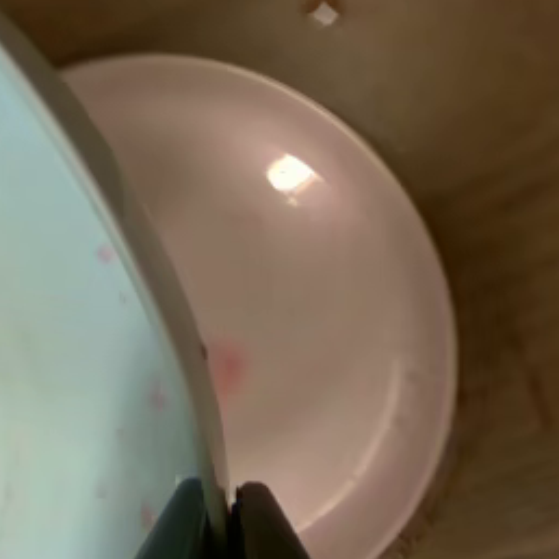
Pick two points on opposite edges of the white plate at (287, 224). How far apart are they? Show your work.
Actual size ≈ 16.3 cm
Edges: (207, 61), (400, 530)
Size in the image = √((400 - 207)² + (530 - 61)²) = 507 px
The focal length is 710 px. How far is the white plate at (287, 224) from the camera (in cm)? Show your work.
Depth = focal length · actual size / size in the image = 710 · 16.3 / 507 = 22.8 cm
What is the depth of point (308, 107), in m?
0.218
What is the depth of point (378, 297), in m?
0.227
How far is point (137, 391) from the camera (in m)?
0.112
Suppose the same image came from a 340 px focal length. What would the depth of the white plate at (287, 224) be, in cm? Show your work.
Depth = focal length · actual size / size in the image = 340 · 16.3 / 507 = 10.9 cm
